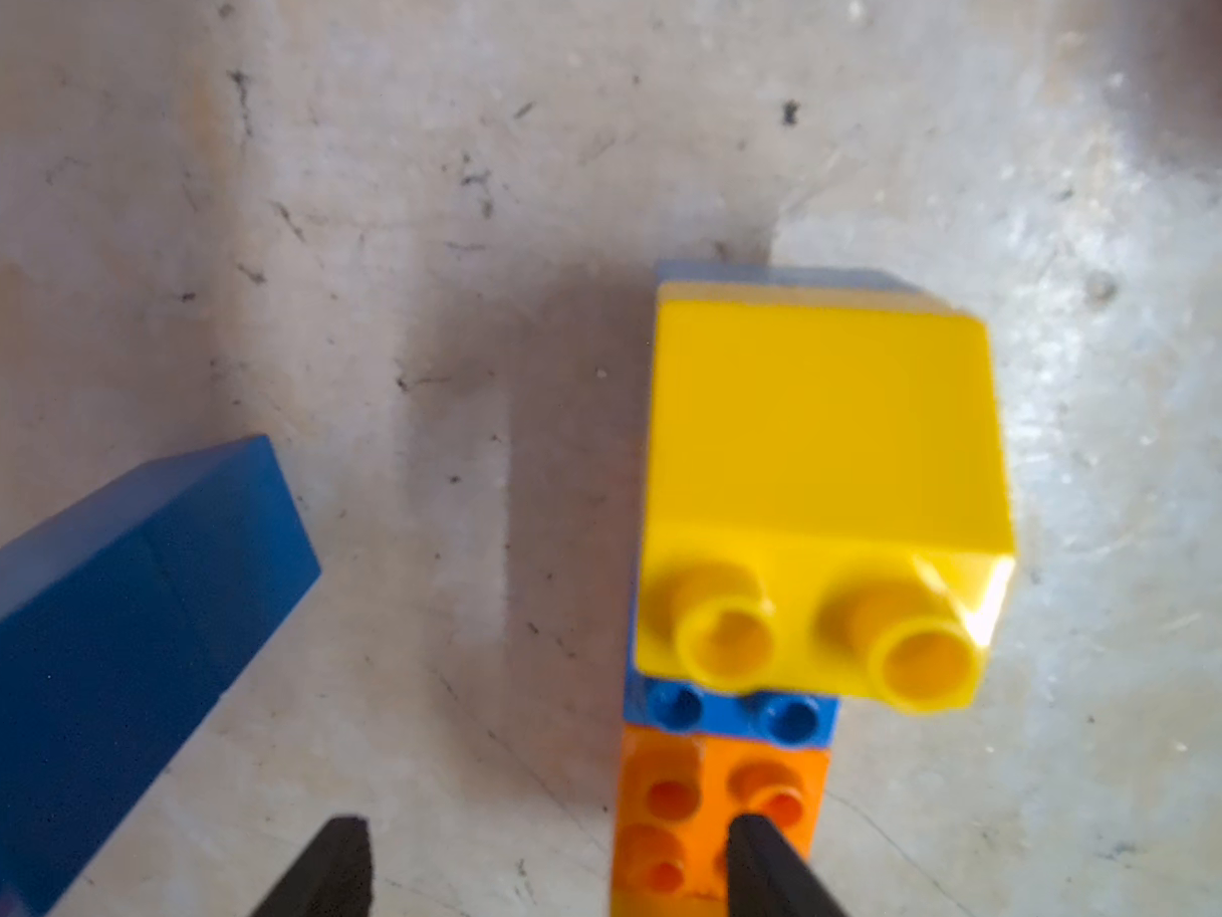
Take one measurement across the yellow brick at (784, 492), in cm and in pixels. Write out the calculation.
True size ≈ 3.1 cm
Edges: (648, 483), (1008, 507)
Size in pixels = √((1008 − 648)² + (507 − 483)²) = 361 px
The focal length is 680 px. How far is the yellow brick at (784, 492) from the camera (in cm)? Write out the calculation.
Depth = focal length × true size ÷ size in pixels = 680 × 3.1 ÷ 361 = 5.8 cm
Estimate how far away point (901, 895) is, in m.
0.159
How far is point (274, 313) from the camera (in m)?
0.128
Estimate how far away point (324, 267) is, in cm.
12.3
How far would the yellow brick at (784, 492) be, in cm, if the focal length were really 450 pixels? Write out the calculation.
Depth = focal length × true size ÷ size in pixels = 450 × 3.1 ÷ 361 = 3.9 cm
